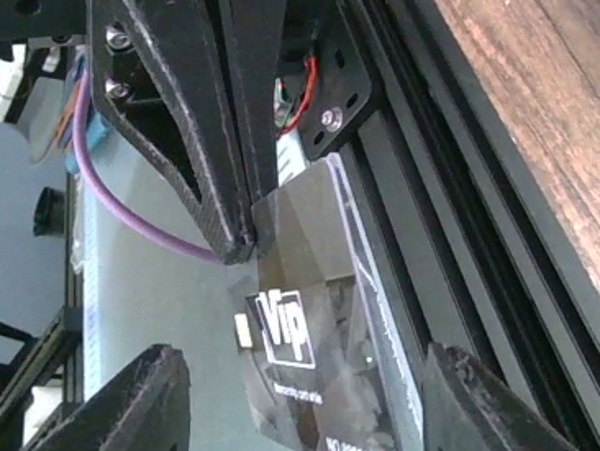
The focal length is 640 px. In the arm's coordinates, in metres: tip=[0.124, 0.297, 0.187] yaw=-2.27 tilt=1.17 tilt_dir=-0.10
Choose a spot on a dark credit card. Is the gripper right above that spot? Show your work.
Dark credit card: pixel (317, 389)
Spot straight below the gripper: (361, 385)
Error right in the picture ≈ -0.020 m
Error up in the picture ≈ 0.001 m
Picture right, in the arm's axes = (cos(yaw), sin(yaw)) = (cos(-2.27), sin(-2.27)) = (-0.644, -0.765)
Picture up, in the arm's axes = (-sin(yaw), cos(yaw)) = (0.765, -0.644)
Move = error right × picture right + error up × picture up = -0.020 × (-0.644, -0.765) + 0.001 × (0.765, -0.644) = (0.014, 0.015) m
Target = tip + move = (0.124, 0.297) + (0.014, 0.015) = (0.138, 0.312) m
Length of the move = √(0.014² + 0.015²) = 0.021 m
Lined up (within 0.02 m)? 0.021 ≥ 0.02, so no
